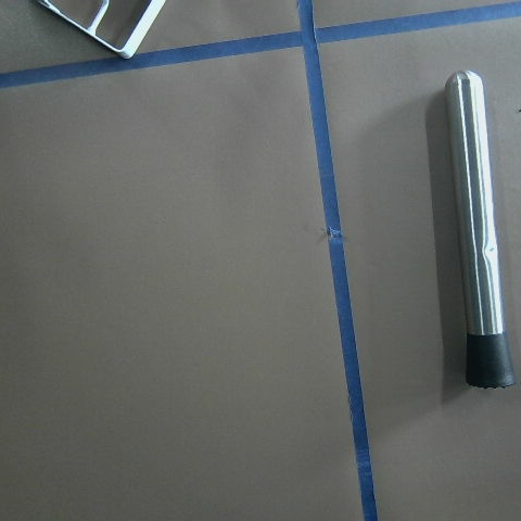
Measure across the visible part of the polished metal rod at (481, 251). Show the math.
Physical size ≈ 20.7 cm
Endpoints: (468, 70), (491, 387)
Apparent size = √((491 − 468)² + (387 − 70)²) = 318 px
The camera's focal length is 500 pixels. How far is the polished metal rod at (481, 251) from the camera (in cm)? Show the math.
Distance from the camera = focal length × physical size ÷ apparent size = 500 × 20.7 ÷ 318 = 32.5 cm
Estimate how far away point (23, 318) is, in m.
0.354
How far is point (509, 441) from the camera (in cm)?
36.1
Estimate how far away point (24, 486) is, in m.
0.363
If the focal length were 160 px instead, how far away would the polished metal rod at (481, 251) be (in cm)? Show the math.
Distance from the camera = focal length × physical size ÷ apparent size = 160 × 20.7 ÷ 318 = 10.4 cm
